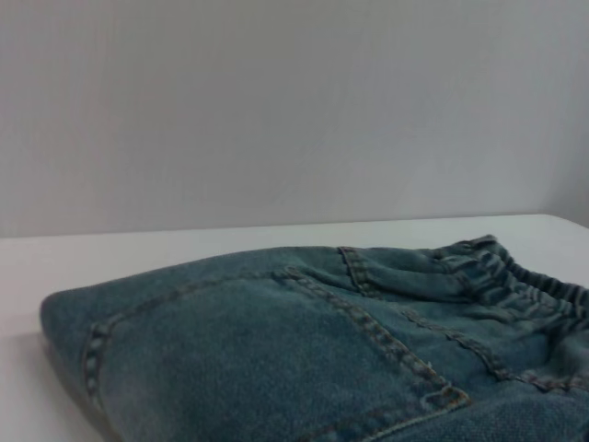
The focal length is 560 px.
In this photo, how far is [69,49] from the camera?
1.085 ft

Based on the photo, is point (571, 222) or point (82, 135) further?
point (571, 222)

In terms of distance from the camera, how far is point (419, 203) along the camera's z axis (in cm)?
57.1

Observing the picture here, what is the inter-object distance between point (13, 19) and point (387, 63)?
0.931 feet

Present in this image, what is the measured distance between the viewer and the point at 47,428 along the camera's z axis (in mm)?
213

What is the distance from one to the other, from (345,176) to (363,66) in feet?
0.314

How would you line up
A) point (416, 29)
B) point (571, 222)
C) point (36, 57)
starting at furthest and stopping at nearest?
1. point (571, 222)
2. point (416, 29)
3. point (36, 57)

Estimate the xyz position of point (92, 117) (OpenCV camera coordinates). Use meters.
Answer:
(-0.123, -0.067, 0.354)

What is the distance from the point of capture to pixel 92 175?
36.9 centimetres

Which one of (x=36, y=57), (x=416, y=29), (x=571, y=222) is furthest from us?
(x=571, y=222)

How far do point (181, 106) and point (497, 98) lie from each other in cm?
33.6

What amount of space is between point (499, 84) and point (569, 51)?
100mm

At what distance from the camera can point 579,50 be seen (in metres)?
0.594

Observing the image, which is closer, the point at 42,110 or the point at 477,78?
the point at 42,110

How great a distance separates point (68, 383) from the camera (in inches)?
9.42

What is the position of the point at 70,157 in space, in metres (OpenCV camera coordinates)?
(-0.138, -0.042, 0.357)

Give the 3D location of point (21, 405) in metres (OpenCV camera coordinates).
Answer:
(-0.104, 0.071, 0.221)

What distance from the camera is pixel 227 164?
42.2 centimetres

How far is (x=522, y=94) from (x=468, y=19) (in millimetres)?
125

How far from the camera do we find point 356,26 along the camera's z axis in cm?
43.6

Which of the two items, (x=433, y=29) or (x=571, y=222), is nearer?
(x=433, y=29)

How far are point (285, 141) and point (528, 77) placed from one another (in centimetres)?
28.8

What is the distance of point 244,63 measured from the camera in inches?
15.60
